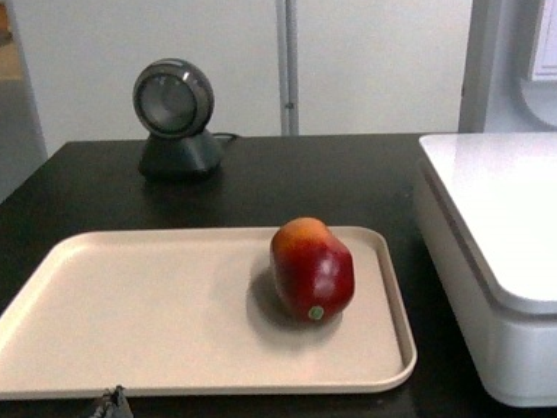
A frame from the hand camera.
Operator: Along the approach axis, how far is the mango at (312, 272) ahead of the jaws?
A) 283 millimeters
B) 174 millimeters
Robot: A)
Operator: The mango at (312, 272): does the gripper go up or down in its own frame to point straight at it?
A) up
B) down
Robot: B)
